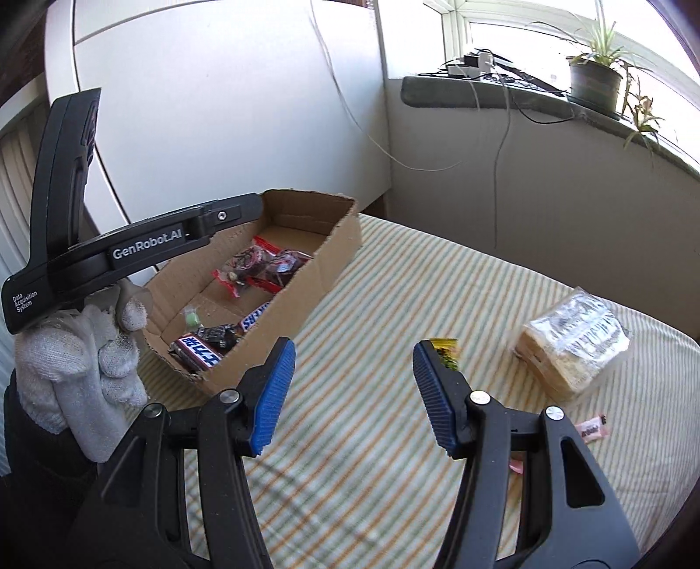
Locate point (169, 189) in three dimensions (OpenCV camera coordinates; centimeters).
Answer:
(-23.5, -11.2, 27.7)

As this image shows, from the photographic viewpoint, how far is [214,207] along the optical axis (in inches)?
5.49

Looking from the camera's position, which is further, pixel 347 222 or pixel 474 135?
pixel 474 135

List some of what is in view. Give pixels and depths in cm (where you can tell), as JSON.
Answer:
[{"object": "clear-wrapped package", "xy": [578, 346]}, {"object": "small pink candy", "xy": [592, 429]}, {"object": "yellow-wrapped snack", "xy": [445, 352]}, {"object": "box", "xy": [314, 271], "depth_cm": 24.8}]

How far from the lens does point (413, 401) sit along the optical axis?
0.635 ft

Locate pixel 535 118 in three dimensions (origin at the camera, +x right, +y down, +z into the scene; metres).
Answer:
(0.372, -0.320, 0.381)

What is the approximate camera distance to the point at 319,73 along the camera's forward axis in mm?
392

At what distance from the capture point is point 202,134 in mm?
284

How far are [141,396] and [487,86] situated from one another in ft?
2.283

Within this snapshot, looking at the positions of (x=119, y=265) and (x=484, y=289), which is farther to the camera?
(x=484, y=289)

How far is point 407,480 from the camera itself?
14.6 centimetres

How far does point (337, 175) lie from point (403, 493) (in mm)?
548

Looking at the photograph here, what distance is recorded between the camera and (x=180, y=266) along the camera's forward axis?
0.280 metres

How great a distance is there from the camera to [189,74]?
0.736 feet

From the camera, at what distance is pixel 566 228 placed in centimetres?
46.8

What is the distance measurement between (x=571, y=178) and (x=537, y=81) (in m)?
0.464

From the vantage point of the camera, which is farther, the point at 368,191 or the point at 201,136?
the point at 368,191

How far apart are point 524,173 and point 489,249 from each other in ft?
0.757
